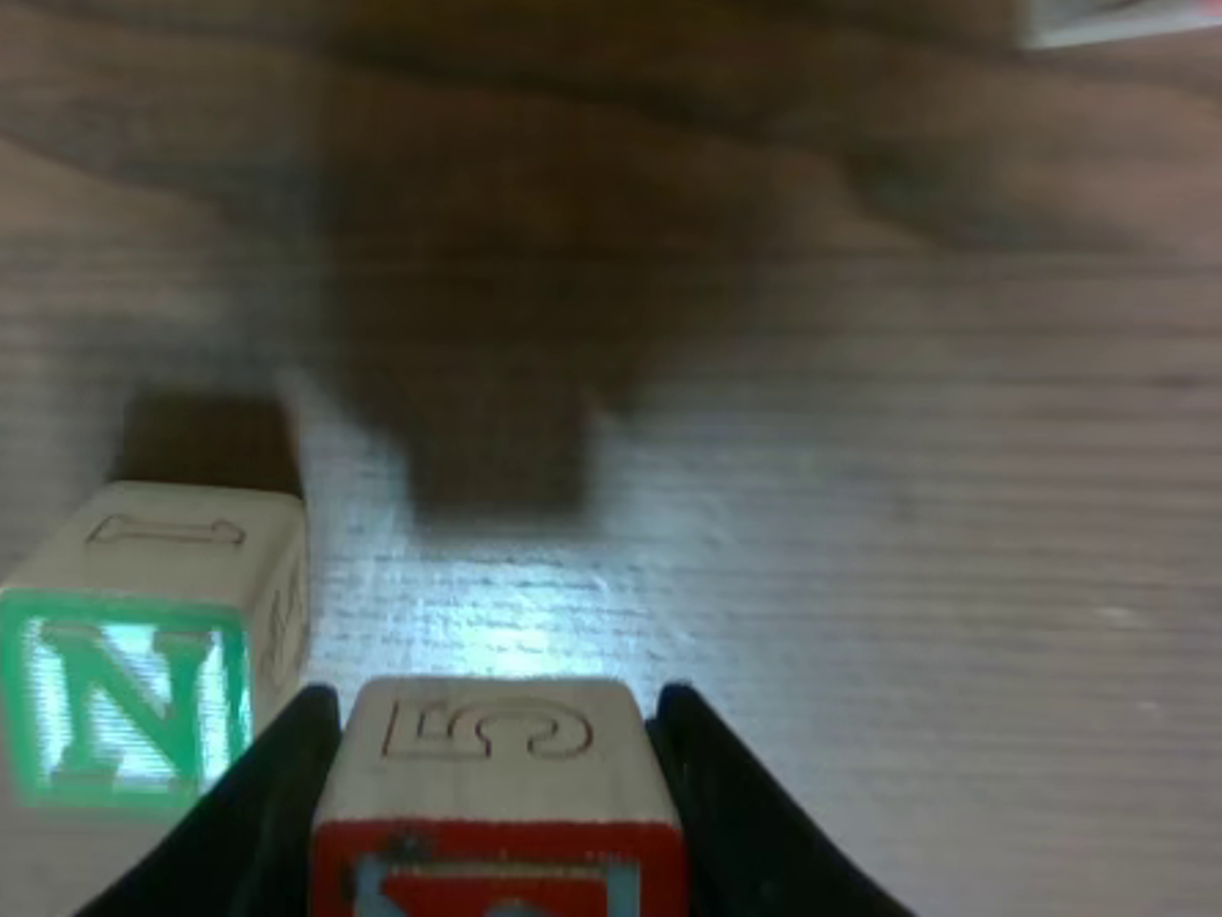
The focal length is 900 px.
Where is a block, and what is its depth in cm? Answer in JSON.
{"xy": [495, 811], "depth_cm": 7.0}
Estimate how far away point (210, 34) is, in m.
0.108
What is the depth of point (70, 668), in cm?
10.2
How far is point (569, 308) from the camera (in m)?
0.117
